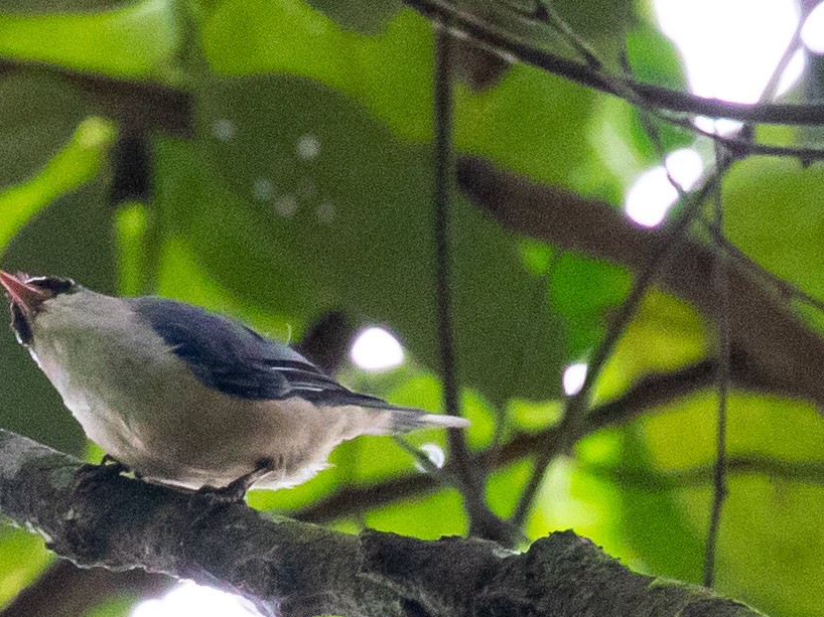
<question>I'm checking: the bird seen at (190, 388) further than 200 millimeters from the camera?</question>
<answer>yes</answer>
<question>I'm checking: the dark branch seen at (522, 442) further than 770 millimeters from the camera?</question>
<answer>no</answer>
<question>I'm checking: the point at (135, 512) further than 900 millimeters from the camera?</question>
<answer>no</answer>
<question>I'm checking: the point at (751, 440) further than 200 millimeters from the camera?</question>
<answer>yes</answer>
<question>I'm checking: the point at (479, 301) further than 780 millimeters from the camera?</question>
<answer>no</answer>
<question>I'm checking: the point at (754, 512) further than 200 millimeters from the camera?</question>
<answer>yes</answer>
